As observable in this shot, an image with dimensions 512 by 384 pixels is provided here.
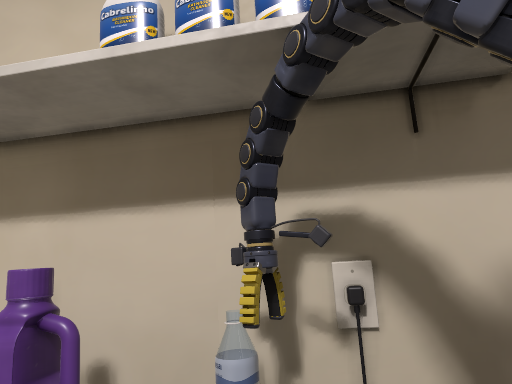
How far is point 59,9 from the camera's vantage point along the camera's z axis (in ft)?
2.822

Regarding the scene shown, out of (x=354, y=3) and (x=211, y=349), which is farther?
(x=211, y=349)

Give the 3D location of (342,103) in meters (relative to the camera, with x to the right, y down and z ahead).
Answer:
(0.168, -0.171, 0.692)

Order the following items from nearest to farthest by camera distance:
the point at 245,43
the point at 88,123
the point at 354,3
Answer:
the point at 354,3 → the point at 245,43 → the point at 88,123

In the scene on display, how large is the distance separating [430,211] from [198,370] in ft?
1.665

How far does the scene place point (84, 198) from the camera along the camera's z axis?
0.760m

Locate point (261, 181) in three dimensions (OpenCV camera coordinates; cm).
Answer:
(0.8, -1.5, 51.5)

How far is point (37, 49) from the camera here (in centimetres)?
85.2

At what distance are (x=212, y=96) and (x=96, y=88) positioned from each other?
0.197 m

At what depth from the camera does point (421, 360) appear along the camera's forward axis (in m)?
0.592

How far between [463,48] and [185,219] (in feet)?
1.837

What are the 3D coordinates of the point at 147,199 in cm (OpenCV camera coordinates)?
(-22.3, 1.5, 73.2)

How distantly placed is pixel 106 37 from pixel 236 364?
543 mm

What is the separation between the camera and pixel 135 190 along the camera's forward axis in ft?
2.431

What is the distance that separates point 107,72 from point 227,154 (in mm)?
262

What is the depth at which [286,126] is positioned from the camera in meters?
0.502

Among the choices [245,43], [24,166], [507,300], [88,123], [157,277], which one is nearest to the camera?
[245,43]

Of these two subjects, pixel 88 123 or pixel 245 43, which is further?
pixel 88 123

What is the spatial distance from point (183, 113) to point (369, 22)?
0.451 m

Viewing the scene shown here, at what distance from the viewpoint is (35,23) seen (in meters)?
0.866

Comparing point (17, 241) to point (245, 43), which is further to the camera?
point (17, 241)

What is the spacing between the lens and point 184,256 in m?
0.697

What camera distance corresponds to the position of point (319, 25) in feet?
1.253
